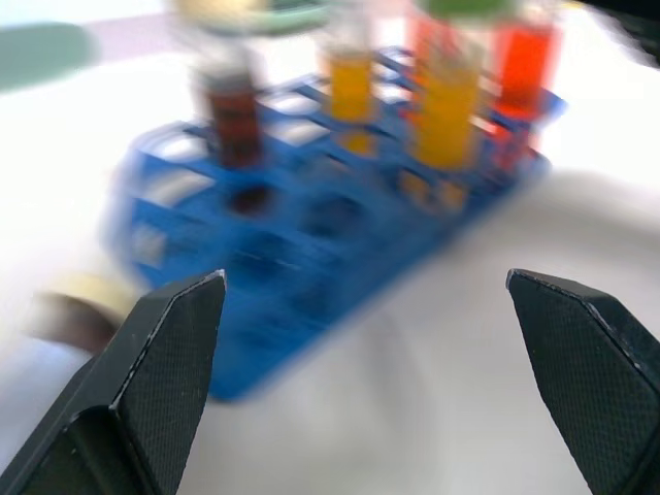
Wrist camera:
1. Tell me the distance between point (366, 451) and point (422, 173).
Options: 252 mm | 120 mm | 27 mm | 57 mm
120 mm
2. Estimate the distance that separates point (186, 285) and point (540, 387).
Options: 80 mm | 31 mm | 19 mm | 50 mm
80 mm
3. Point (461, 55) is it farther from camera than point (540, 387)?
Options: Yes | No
Yes
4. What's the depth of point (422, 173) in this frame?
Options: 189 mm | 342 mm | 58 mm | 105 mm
189 mm
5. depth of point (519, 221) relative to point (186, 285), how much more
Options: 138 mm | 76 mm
138 mm
